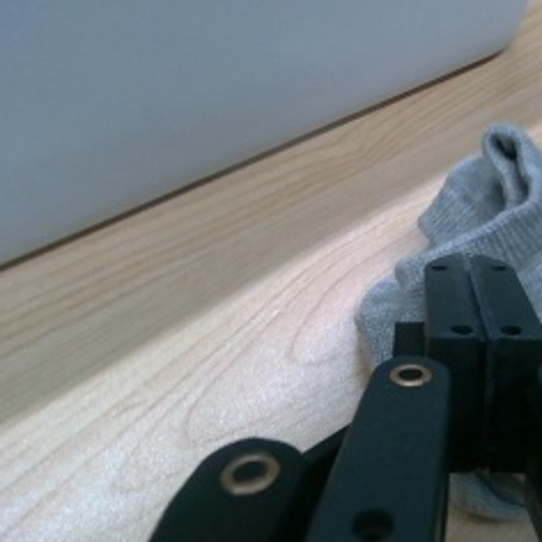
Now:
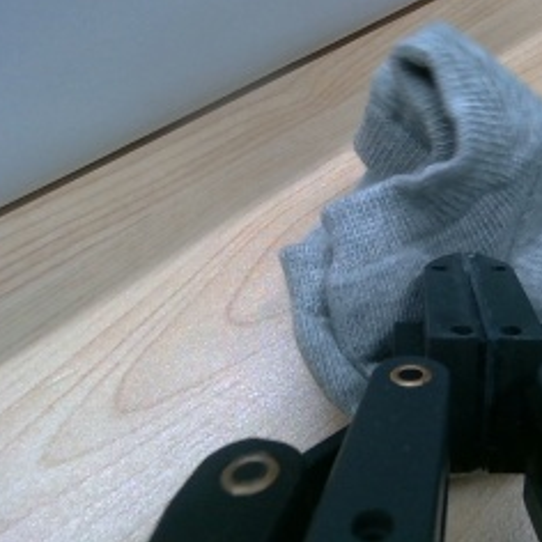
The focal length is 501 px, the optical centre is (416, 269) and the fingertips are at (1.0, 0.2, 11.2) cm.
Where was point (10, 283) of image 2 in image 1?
[80, 308]
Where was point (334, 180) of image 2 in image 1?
[387, 231]
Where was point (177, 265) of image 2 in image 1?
[241, 302]
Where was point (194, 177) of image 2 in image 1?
[255, 218]
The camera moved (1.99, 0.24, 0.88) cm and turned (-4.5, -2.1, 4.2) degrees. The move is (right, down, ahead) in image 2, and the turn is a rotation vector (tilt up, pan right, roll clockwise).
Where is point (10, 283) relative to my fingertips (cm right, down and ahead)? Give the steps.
In image 1: (80, 308)
Lens distortion: small
Corrected for the turn = (80, 308) rotated by (4.5, 2.1, -4.2) degrees = (110, 291)
Shift in x = 110 − 10 = 100 px
Pixels from centre = 110 − 416 = -306 px
Depth = (focal length × move right − pixels from centre × move ahead) ÷ shift = (501 × 1.99 − (-306) × 0.88) ÷ 100 = (996.99 − (-269.28)) ÷ 100 = 1266.27 ÷ 100 = 12.7 cm
Right of the camera = (x − centre x) × depth ÷ focal length = (10 − 416) × 12.7 ÷ 501 = -10.3 cm
Down from the camera = (y − centre y) × depth ÷ focal length = (283 − 269) × 12.7 ÷ 501 = 0.4 cm
Offset = (right, down, depth) − fingertips = (-10.3, 0.4, 12.7) − (1.0, 0.2, 11.2) = (-11.3, 0.2, 1.5) cm
Is that point where the fingertips would close? no
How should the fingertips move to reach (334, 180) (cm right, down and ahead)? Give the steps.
In image 1: (387, 231)
Lens distortion: small
Corrected for the turn = (387, 231) rotated by (4.5, 2.1, -4.2) degrees = (401, 193)
Shift in x = 401 − 334 = 67 px
Pixels from centre = 401 − 416 = -15 px
Depth = (focal length × move right − pixels from centre × move ahead) ÷ shift = (501 × 1.99 − (-15) × 0.88) ÷ 67 = (996.99 − (-13.2)) ÷ 67 = 1010.19 ÷ 67 = 15.1 cm
Right of the camera = (x − centre x) × depth ÷ focal length = (334 − 416) × 15.1 ÷ 501 = -2.5 cm
Down from the camera = (y − centre y) × depth ÷ focal length = (180 − 269) × 15.1 ÷ 501 = -2.7 cm
Offset = (right, down, depth) − fingertips = (-2.5, -2.7, 15.1) − (1.0, 0.2, 11.2) = (-3.5, -2.9, 3.9) cm
Is that point where the fingertips would close? no
